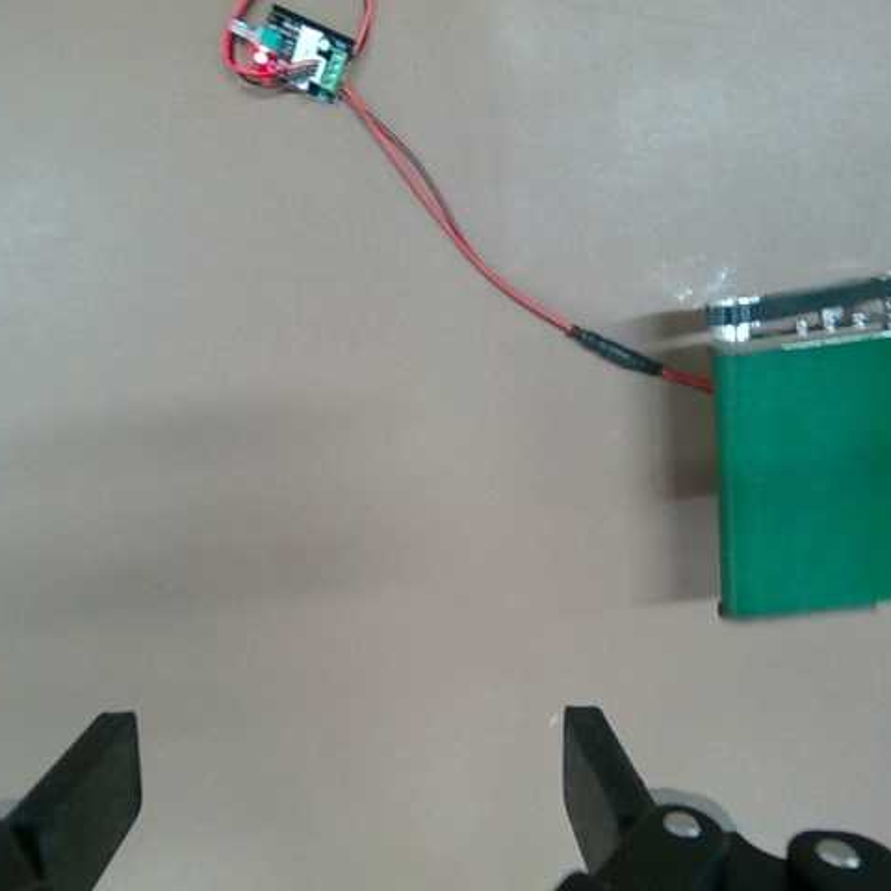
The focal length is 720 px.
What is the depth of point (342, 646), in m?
0.489
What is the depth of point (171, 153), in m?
0.413
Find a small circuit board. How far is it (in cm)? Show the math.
Position in the image: (307, 45)
Edges: (260, 36), (343, 72)
Size in pixels = √((343 − 260)² + (72 − 36)²) = 90 px
Actual size ≈ 4.9 cm
Distance from the camera = focal length × actual size / size in pixels = 720 × 4.9 / 90 = 39.2 cm
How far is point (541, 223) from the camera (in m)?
0.417
